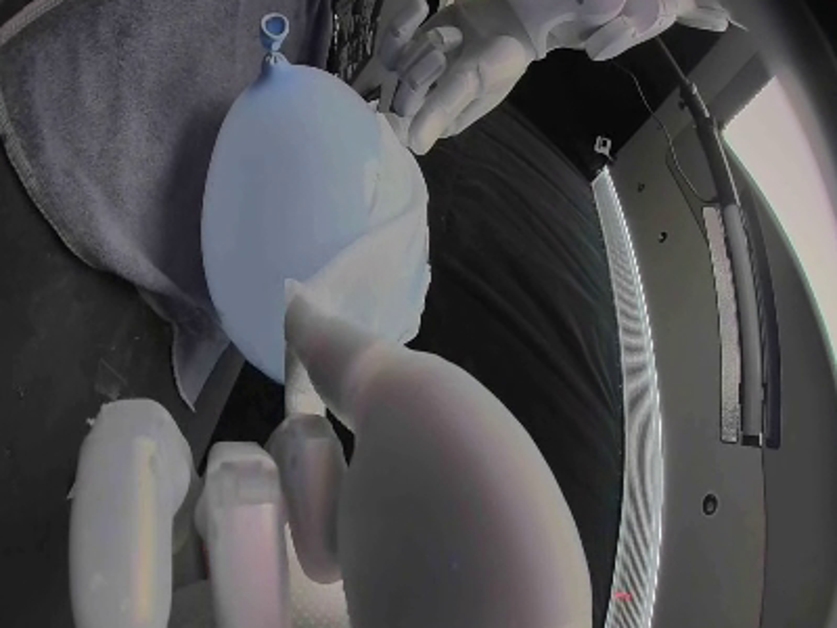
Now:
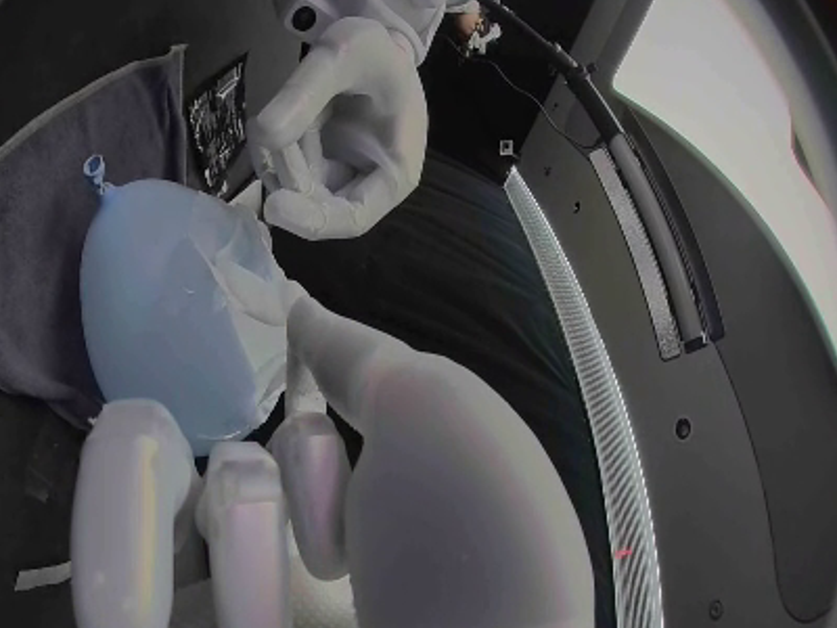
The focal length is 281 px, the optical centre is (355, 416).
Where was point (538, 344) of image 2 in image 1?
[595, 358]
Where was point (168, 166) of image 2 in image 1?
[307, 56]
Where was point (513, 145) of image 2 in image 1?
[611, 146]
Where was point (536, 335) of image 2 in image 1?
[595, 349]
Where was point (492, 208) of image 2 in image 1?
[577, 202]
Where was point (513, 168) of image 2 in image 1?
[605, 169]
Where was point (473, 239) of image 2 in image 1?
[554, 228]
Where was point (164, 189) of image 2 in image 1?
[338, 81]
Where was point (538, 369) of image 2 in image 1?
[589, 383]
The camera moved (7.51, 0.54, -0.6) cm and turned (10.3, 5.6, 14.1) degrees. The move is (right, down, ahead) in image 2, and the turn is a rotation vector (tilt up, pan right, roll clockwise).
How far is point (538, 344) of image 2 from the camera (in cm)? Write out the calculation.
Match in image 1: (595, 358)
Lens distortion: too large to triangulate
Estimated depth ≈ 132.6 cm
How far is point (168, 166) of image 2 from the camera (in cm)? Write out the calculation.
Match in image 1: (307, 56)
Lens distortion: too large to triangulate
Estimated depth ≈ 21.0 cm
